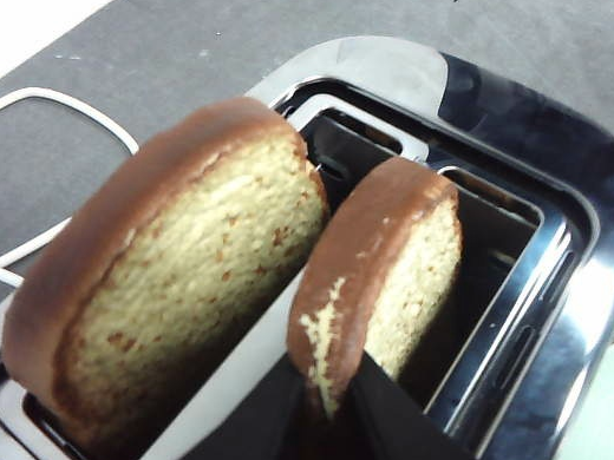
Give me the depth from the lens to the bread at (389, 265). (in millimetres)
112
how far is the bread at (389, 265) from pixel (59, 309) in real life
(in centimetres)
7.6
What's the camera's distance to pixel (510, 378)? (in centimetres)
14.7
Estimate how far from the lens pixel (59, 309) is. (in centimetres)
12.6
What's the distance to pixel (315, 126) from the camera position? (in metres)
0.208
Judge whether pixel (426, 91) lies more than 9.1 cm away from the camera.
yes
